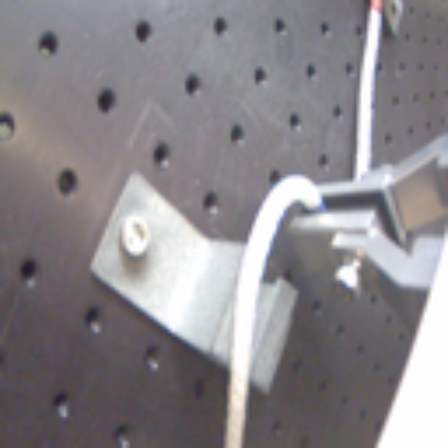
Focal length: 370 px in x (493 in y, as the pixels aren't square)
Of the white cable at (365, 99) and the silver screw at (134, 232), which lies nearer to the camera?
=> silver screw
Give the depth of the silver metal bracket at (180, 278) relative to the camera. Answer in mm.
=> 129
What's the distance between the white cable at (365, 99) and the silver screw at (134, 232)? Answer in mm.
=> 144
